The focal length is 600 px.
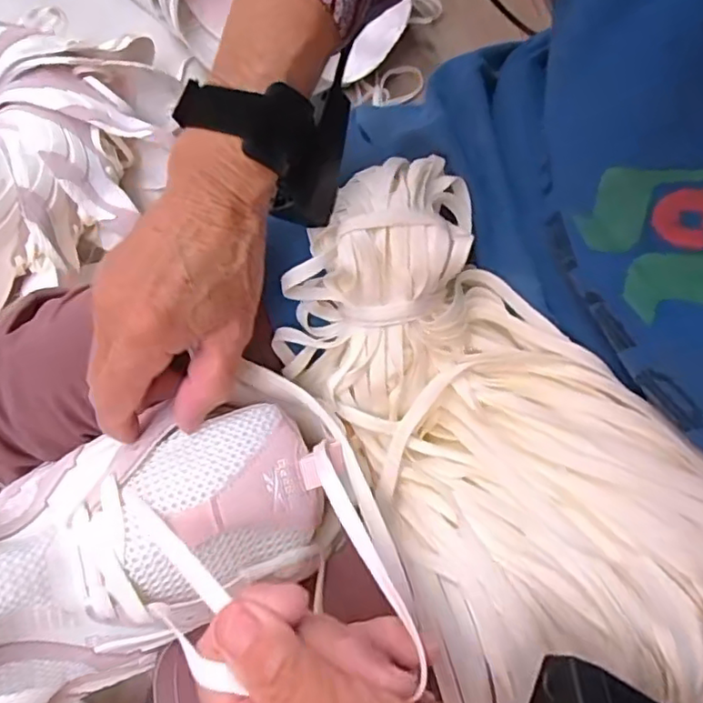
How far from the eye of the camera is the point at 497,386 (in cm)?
33.3

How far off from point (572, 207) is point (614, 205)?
27mm

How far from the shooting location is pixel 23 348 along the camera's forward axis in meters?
0.31

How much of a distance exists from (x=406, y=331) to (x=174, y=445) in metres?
0.13

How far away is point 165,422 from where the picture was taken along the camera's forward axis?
0.952ft

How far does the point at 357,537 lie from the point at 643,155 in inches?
7.45

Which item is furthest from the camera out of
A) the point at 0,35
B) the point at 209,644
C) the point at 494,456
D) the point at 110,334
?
the point at 0,35

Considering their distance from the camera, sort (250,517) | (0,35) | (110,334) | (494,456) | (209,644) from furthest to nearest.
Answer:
(0,35)
(494,456)
(250,517)
(110,334)
(209,644)

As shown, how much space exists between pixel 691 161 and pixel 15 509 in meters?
0.34

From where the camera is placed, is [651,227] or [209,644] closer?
[209,644]

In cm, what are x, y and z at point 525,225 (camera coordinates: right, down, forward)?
(9.1, -7.0, 33.8)

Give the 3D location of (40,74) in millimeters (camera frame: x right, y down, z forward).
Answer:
(-344, -307, 589)

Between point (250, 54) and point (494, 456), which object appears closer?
point (250, 54)

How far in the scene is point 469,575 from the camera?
0.32 meters

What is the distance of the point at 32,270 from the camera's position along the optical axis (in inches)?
24.12

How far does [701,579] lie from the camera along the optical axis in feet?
0.98

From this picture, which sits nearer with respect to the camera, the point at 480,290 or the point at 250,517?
the point at 250,517

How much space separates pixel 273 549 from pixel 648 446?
0.591 feet

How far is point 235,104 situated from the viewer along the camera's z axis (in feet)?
0.83

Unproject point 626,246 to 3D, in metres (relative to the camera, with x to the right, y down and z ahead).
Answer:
(0.112, -0.046, 0.270)

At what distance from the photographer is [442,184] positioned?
334 millimetres

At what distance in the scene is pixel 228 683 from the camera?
21.2 centimetres

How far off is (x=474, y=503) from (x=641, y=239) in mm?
149
